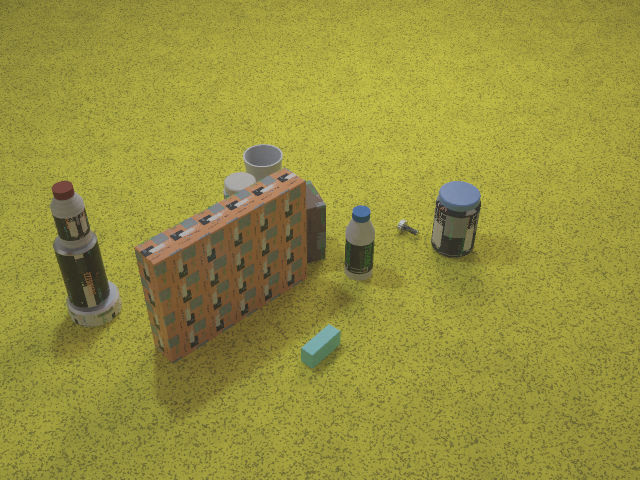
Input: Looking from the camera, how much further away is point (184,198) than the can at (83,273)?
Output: about 32.5cm
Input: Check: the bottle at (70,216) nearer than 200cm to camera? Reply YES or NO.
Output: YES
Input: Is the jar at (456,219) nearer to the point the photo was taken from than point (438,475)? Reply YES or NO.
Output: NO
